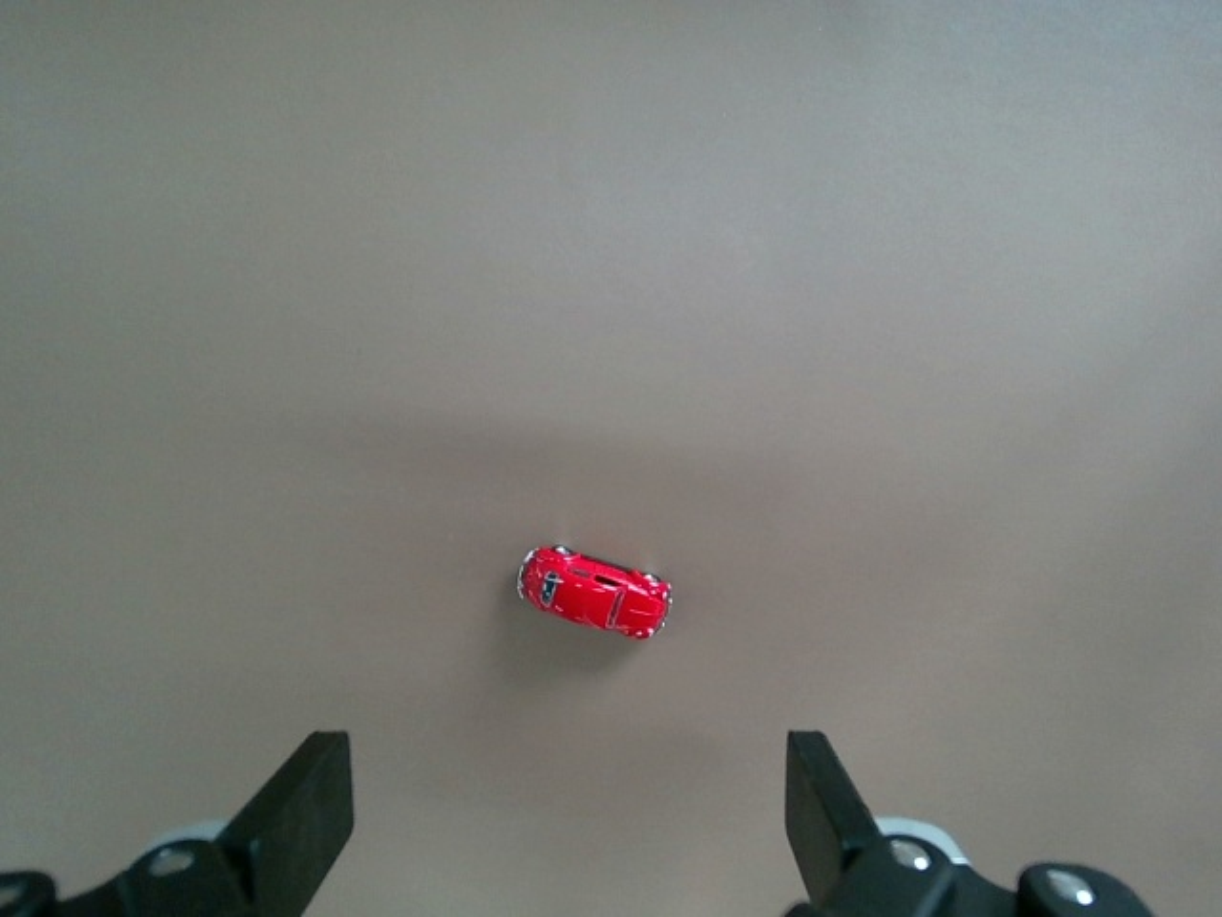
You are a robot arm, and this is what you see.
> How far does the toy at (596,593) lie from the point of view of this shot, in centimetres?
51.5 centimetres.
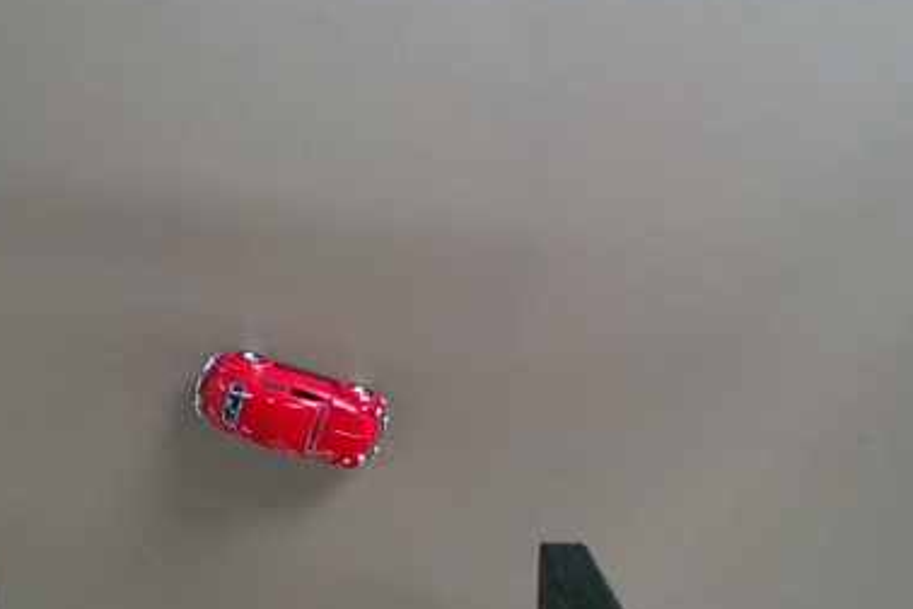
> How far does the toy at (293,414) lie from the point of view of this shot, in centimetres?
52.4 centimetres.
